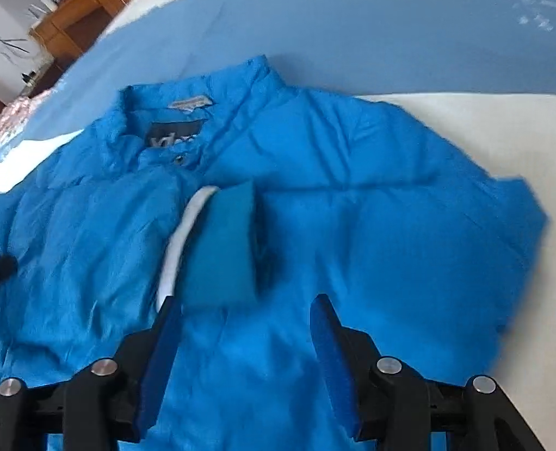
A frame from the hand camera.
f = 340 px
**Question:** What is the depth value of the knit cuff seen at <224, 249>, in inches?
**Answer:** about 7in

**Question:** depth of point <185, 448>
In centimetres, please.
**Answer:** about 14cm

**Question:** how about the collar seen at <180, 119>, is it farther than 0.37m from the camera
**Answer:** no

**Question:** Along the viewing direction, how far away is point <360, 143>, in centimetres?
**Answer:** about 19cm

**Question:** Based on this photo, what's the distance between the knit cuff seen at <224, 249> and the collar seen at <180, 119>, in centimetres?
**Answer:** about 16cm

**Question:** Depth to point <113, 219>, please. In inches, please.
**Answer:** about 8in

